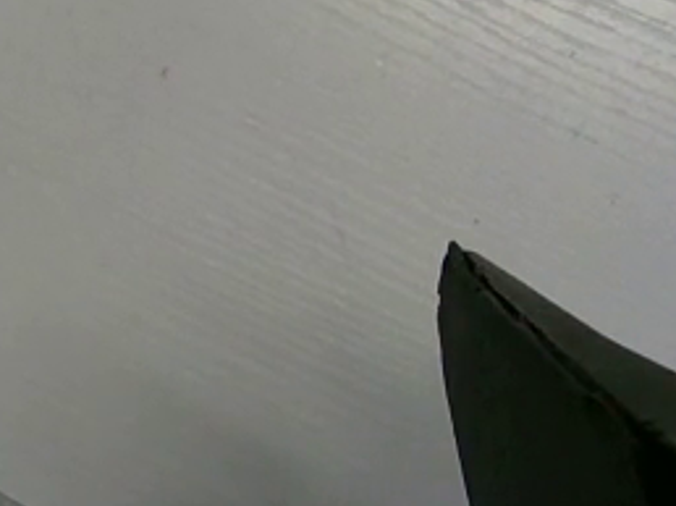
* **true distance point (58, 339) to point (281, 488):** 3.0 inches.
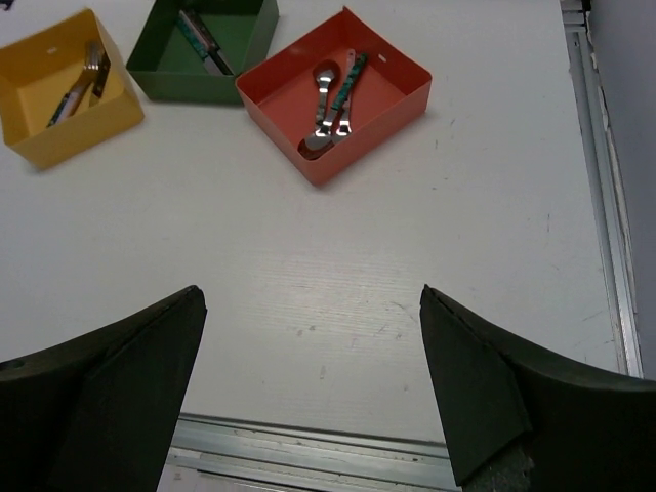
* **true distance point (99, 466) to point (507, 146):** 22.0 inches.
